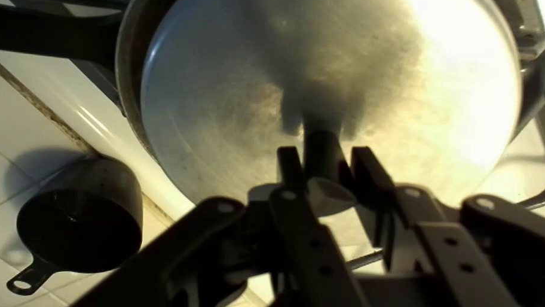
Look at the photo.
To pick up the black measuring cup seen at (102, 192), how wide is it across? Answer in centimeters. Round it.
10 cm

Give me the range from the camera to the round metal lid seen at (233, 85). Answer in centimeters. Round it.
17 cm

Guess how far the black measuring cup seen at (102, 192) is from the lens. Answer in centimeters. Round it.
31 cm

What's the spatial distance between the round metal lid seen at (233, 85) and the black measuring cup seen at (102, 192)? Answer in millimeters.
188 mm

